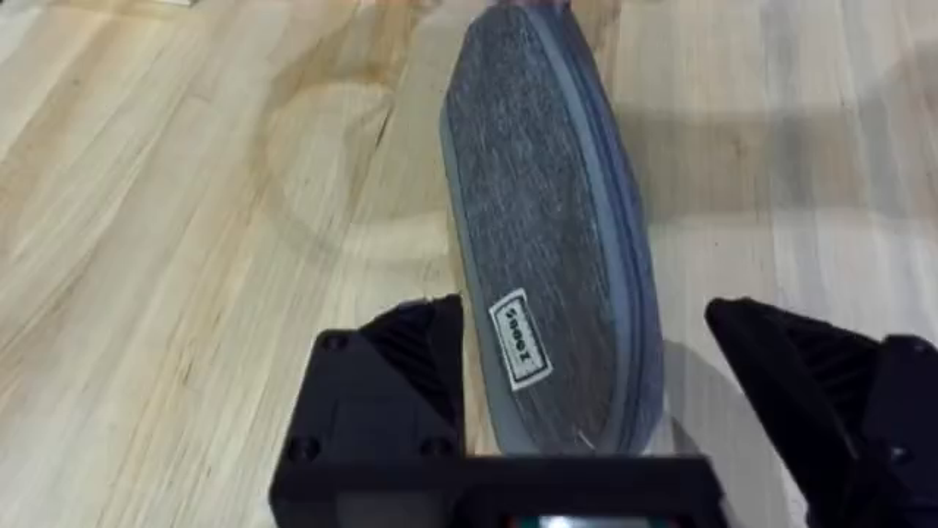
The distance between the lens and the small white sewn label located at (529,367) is 20.7 cm.
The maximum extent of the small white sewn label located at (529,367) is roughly 3.8 cm.
